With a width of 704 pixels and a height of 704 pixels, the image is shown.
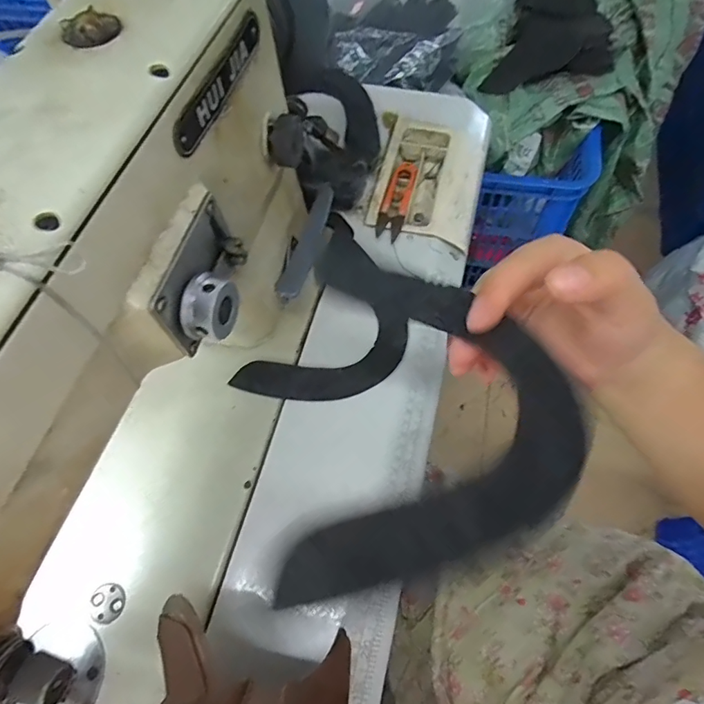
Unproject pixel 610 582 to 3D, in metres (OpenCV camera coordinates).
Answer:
(0.233, 0.207, 0.423)

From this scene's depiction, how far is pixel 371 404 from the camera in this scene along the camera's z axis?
15.18 inches

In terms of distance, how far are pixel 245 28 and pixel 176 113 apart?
0.272ft

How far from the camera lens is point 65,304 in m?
0.194

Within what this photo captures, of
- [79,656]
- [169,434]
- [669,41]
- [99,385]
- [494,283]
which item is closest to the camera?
[494,283]

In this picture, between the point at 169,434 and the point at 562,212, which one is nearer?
the point at 169,434

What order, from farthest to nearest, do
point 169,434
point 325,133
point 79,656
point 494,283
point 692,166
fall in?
point 692,166 > point 325,133 > point 169,434 > point 79,656 > point 494,283

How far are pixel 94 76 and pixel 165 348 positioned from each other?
137 millimetres

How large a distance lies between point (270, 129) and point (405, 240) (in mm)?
170

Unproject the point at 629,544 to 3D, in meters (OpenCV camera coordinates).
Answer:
(0.278, 0.193, 0.472)

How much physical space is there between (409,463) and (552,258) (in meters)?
0.206

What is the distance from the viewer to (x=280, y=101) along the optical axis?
13.35 inches

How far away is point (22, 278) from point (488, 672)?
46.0 cm

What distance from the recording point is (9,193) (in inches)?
7.39

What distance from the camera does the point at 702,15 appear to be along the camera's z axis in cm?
71.0

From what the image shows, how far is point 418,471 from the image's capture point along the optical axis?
0.378 meters

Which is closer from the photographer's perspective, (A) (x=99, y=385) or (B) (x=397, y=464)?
(A) (x=99, y=385)

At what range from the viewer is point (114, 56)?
226 millimetres

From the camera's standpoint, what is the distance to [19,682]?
0.200m

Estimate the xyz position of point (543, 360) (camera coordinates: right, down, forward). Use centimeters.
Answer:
(8.7, 0.4, 21.3)

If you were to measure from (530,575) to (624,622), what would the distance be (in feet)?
0.276

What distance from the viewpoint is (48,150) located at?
0.654ft

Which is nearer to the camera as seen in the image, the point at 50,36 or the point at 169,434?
the point at 50,36
